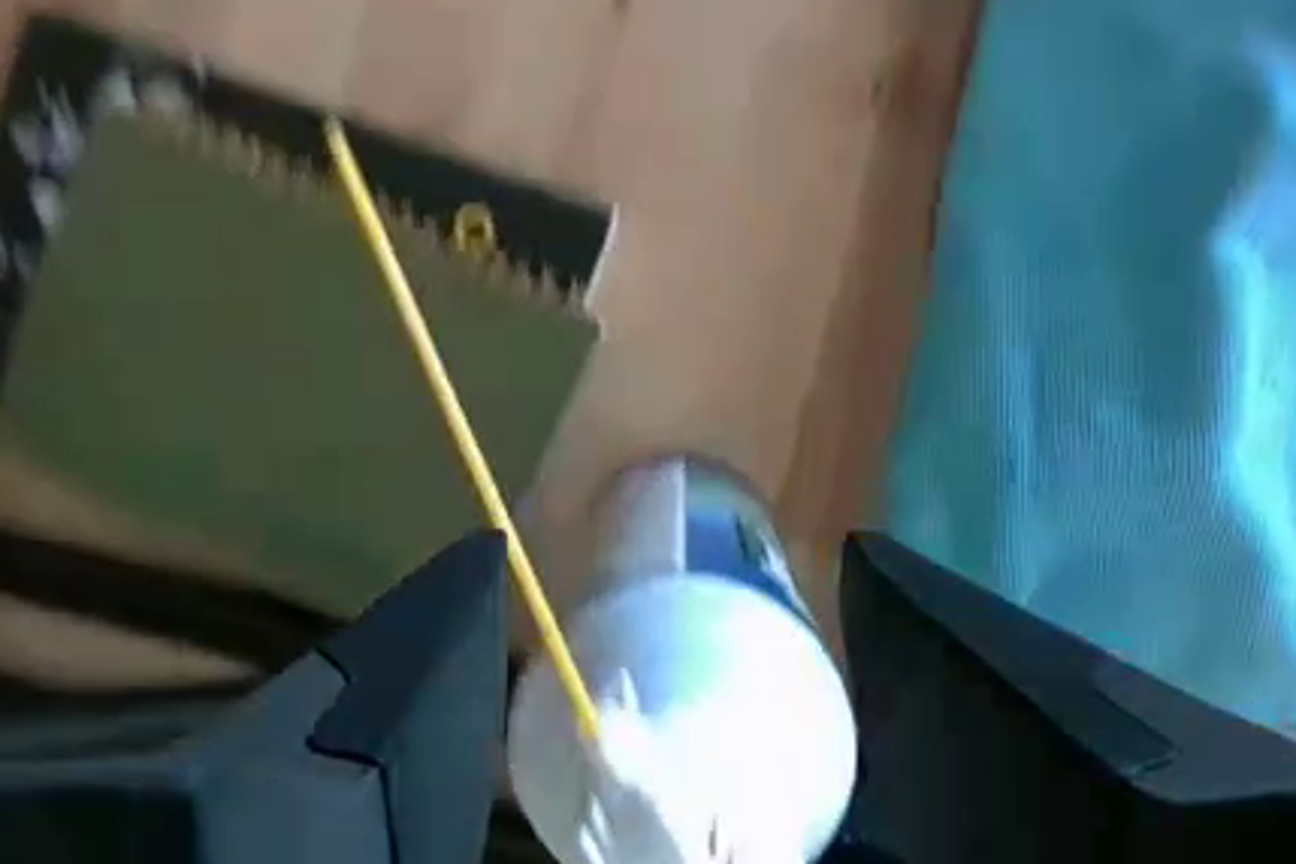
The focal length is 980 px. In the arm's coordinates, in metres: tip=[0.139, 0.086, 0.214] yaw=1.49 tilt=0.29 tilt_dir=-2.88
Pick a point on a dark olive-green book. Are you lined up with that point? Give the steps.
Dark olive-green book: at (291, 345)
Spot straight below the gripper: (703, 408)
Error right in the picture ~ -0.132 m
Error up in the picture ~ 0.022 m
Picture right, in the arm's axes = (cos(yaw), sin(yaw)) = (cos(1.49), sin(1.49)) = (0.081, 0.997)
Picture up, in the arm's axes = (-sin(yaw), cos(yaw)) = (-0.997, 0.081)
Move = error right * picture right + error up * picture up = -0.132 * (0.081, 0.997) + 0.022 * (-0.997, 0.081) = (-0.033, -0.130) m
Goal = tip + move = (0.139, 0.086) + (-0.033, -0.130) = (0.106, -0.044) m
Distance to move = sqrt((-0.033)**2 + (-0.130)**2) = 0.134 m
Lined up (within 0.02 m)? 0.134 >= 0.02, so no
